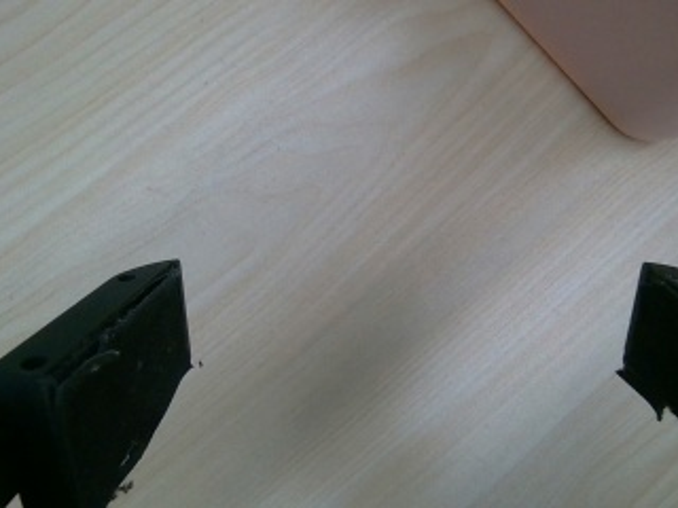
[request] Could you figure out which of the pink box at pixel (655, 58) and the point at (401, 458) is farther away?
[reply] The point at (401, 458).
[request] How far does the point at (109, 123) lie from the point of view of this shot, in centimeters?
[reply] 18.4 cm.
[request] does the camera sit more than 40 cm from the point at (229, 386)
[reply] No.
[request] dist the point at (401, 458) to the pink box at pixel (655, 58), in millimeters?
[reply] 158 mm.
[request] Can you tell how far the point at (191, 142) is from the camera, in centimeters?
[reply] 18.2 cm.
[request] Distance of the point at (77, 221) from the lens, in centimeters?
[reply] 18.0 cm.
